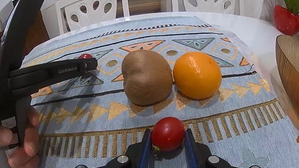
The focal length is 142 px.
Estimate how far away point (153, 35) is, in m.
0.26
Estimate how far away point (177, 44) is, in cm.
24.1
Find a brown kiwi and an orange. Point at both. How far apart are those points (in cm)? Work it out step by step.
Brown kiwi: pixel (147, 77), depth ~ 13.2 cm
Orange: pixel (197, 75), depth ~ 14.0 cm
Gap in the image plane ~ 5.0 cm
Depth gap = 14.0 - 13.2 = 0.8 cm
Straight-line distance = sqrt(gap in the image plane**2 + depth gap**2) = sqrt(5.0**2 + 0.8**2) = 5.1 cm
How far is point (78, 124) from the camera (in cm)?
14.4
